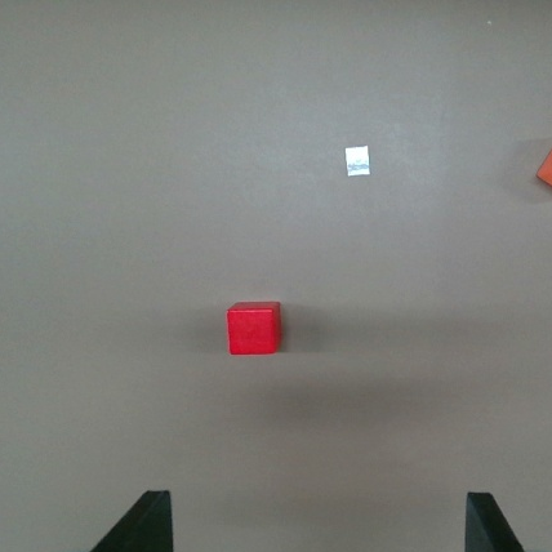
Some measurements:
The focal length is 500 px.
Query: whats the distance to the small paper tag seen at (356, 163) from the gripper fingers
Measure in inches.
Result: 17.3
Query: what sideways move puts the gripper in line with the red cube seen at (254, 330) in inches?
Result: left 3.6
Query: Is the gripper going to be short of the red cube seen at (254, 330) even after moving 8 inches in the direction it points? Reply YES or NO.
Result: YES
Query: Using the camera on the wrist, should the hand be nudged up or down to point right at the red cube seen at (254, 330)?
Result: up
